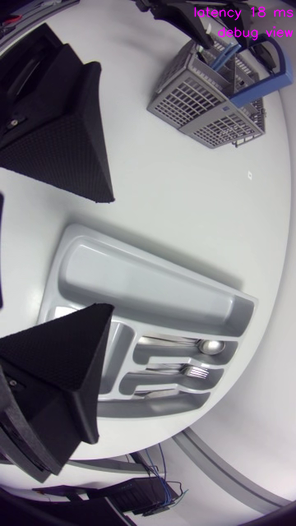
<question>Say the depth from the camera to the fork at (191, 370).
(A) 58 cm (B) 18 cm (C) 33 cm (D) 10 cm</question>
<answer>C</answer>
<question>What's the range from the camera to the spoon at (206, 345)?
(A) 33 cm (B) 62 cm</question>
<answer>A</answer>
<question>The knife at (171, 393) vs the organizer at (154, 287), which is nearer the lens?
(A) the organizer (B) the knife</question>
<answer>A</answer>
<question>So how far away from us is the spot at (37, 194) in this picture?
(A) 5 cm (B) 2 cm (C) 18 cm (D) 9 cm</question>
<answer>C</answer>
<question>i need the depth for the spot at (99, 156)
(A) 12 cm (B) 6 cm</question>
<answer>B</answer>
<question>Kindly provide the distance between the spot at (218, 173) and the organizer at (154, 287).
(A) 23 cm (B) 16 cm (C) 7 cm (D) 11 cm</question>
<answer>A</answer>
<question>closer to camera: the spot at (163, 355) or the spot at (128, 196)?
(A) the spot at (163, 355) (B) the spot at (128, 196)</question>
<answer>B</answer>
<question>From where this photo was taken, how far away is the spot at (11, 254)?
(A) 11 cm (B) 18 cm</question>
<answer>B</answer>
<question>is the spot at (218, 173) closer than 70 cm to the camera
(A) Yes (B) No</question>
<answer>A</answer>
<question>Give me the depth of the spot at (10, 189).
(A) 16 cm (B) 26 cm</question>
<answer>A</answer>
